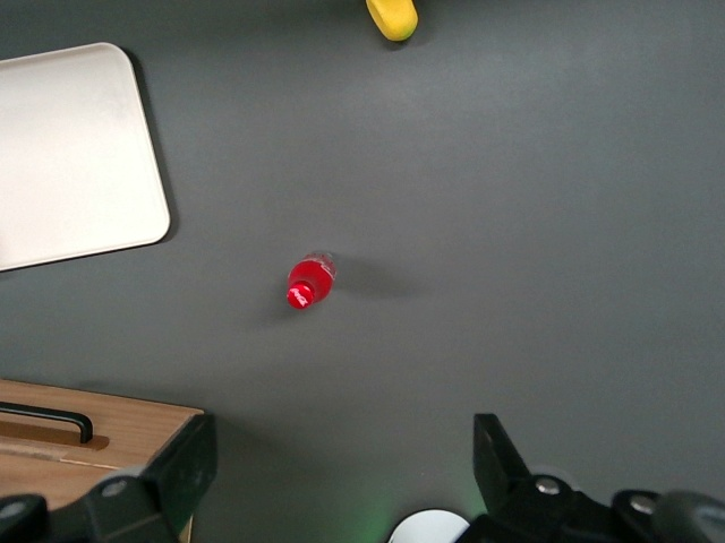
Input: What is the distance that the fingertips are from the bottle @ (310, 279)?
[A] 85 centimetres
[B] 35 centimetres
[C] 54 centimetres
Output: [B]
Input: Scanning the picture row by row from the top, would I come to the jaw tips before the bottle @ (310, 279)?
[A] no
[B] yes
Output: [A]
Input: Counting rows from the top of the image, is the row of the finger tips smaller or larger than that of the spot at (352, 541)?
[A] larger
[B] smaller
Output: [B]
